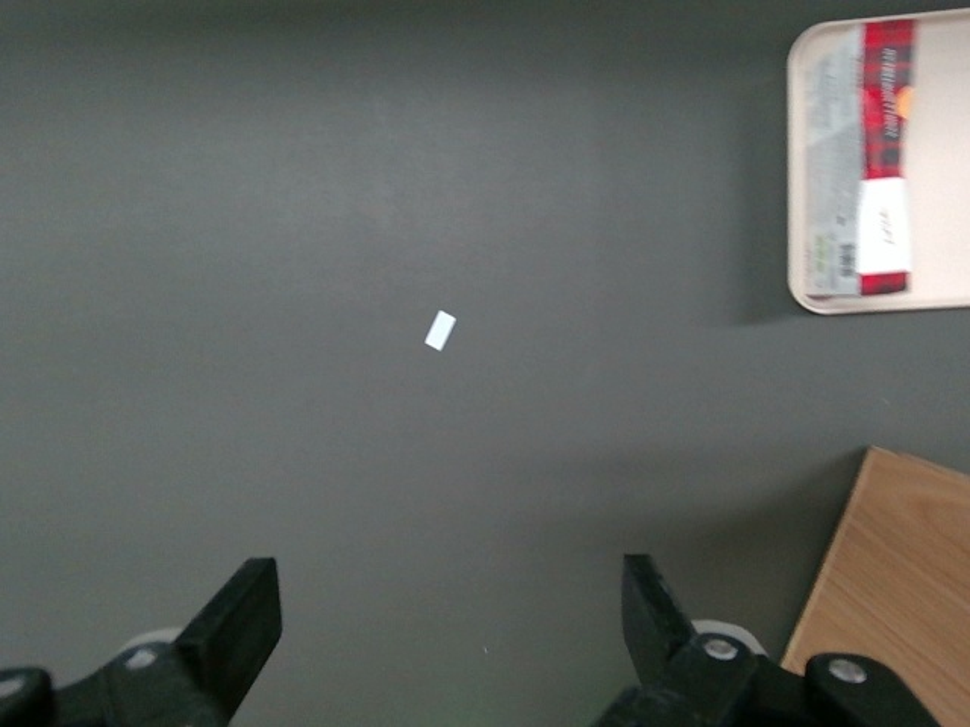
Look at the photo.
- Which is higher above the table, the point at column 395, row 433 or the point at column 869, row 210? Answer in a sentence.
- The one that's higher is the point at column 869, row 210.
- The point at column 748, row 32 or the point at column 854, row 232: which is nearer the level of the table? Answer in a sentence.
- Of the point at column 748, row 32 and the point at column 854, row 232, the point at column 748, row 32 is lower.
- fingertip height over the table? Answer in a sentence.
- To bring its tips level with the table, the hand must descend 0.443 m.
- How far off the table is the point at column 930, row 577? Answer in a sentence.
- Measured up from the table, the point at column 930, row 577 is at 0.132 m.
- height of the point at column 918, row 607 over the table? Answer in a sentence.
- Measured up from the table, the point at column 918, row 607 is at 0.135 m.
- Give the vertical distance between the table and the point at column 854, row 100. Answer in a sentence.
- Measured up from the table, the point at column 854, row 100 is at 0.091 m.
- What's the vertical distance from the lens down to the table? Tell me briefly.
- The camera is 0.598 m above the table.
